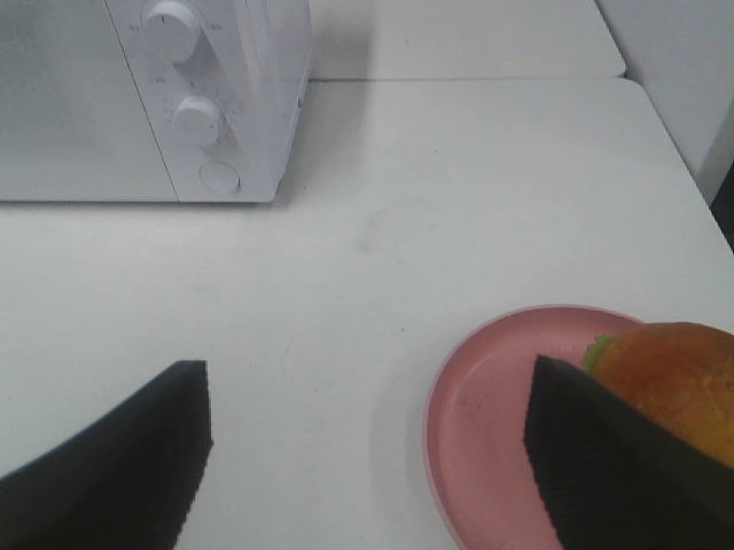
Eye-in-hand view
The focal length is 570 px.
how far left right up down to get on the round pink plate @ (487, 425)
No need to be exact.
3 inches to the right / 7 inches down.

to reach the burger @ (677, 371) do the jaws go right?
Yes.

